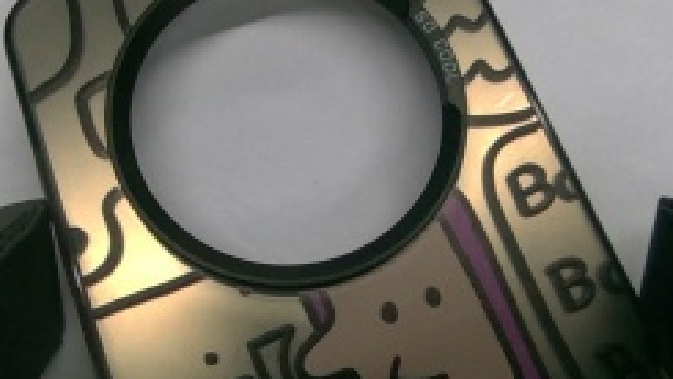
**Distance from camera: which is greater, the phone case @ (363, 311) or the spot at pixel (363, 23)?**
the spot at pixel (363, 23)

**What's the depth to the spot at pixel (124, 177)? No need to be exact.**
0.09 m

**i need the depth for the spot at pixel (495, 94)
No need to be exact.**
0.10 m

